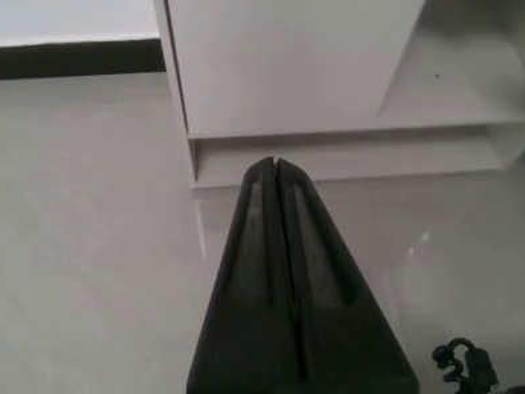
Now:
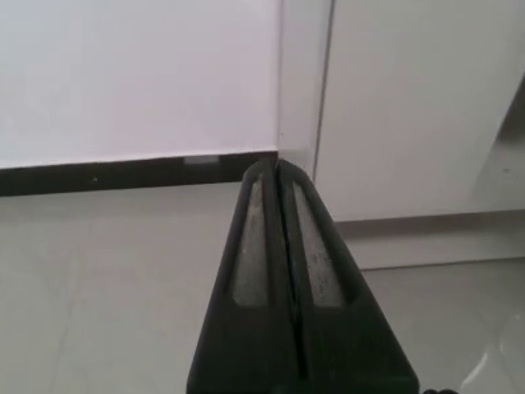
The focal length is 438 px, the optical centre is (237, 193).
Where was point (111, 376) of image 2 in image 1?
out of view
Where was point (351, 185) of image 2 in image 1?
[226, 97]
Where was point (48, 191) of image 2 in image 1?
out of view
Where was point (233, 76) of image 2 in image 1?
out of view
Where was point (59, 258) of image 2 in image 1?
out of view
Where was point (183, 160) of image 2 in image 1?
[69, 47]
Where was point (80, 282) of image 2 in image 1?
out of view
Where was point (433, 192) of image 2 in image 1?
[331, 106]
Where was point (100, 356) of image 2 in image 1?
out of view
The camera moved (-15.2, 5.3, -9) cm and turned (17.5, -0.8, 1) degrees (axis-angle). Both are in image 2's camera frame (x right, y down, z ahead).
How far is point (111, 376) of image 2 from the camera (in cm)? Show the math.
In image 1: out of view, so can't triangulate
Depth by eye ≈ 57.2 cm
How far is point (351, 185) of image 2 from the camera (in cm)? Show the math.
In image 1: (226, 97)
Lens distortion: small
Corrected for the turn = (226, 97) rotated by (-17.5, 0.8, -1) degrees = (232, 233)
Disparity in x = 232 - 351 = -119 px
Pixels from centre = 232 - 237 = -5 px
Depth = (focal length × move right - pixels from centre × move ahead) / disparity = (438 × (-15.2) - (-5) × (-9)) / (-119) = (-6657.6 - 45) / (-119) = -6702.6 / (-119) = 56.3 cm
